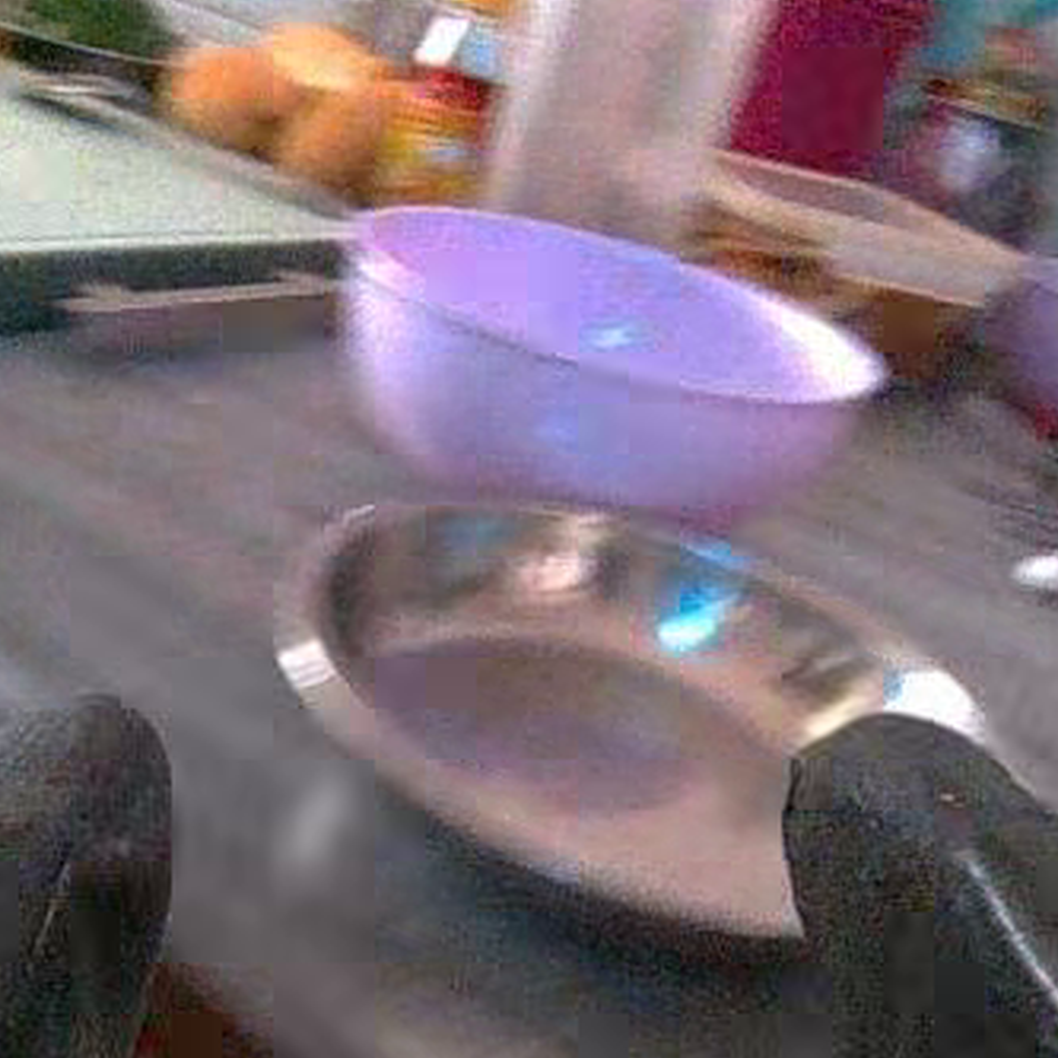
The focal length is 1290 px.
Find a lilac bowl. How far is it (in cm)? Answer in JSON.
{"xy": [535, 357], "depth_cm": 27.9}
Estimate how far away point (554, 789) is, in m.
0.229
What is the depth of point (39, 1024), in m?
0.066
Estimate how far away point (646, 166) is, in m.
0.467
